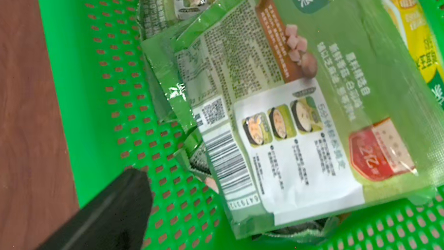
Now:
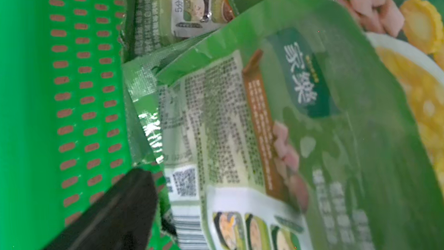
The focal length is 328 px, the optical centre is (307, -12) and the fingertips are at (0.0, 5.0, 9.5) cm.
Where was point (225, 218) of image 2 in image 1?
[252, 121]
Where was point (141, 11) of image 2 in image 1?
[147, 4]
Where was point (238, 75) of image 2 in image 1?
[252, 11]
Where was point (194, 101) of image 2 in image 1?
[214, 47]
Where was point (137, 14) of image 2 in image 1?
[144, 7]
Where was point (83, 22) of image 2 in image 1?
[107, 11]
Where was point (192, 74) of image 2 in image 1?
[209, 29]
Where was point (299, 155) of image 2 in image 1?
[307, 39]
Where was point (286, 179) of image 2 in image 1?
[299, 61]
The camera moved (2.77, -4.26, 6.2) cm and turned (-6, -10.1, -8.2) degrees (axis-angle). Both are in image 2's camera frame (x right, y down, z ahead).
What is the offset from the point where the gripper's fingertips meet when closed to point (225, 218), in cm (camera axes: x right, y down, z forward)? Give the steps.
In image 1: (252, 121)
Lens distortion: small
Corrected for the turn = (252, 121) rotated by (6, 10.1, 8.2) degrees = (296, 76)
Shift in y = 76 - 218 = -142 px
Pixels from centre = 76 - (-12) = 88 px
Depth = (focal length * move down - pixels from centre * move ahead) / shift = (328 * (-4.26) - 88 * 6.2) / (-142) = (-1397.28 - 545.6) / (-142) = -1942.88 / (-142) = 13.7 cm
Right of the camera ≈ -3.4 cm
Down from the camera ≈ 9.0 cm
Offset = (right, down, depth) - fingertips = (-3.4, 9.0, 13.7) - (0.0, 5.0, 9.5) = (-3.4, 4.0, 4.2) cm
If I closed now, would that point be between the fingertips? no
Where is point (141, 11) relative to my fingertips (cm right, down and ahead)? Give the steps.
In image 1: (147, 4)
Lens distortion: small
Corrected for the turn = (147, 4) rotated by (6, 10.1, 8.2) degrees = (215, -48)
Shift in x = 215 - 141 = 74 px
Pixels from centre = 215 - 307 = -92 px
Depth = (focal length * move right - pixels from centre * move ahead) / shift = (328 * 2.77 - (-92) * 6.2) / 74 = (908.56 - (-570.4)) / 74 = 1478.96 / 74 = 20.0 cm
Right of the camera = (x - centre x) * depth / focal length = (141 - 307) * 20.0 / 328 = -10.1 cm
Down from the camera = (y - centre y) * depth / focal length = (11 - (-12)) * 20.0 / 328 = 1.4 cm
Offset = (right, down, depth) - fingertips = (-10.1, 1.4, 20.0) - (0.0, 5.0, 9.5) = (-10.1, -3.6, 10.5) cm
If I closed now, would that point be between the fingertips? no
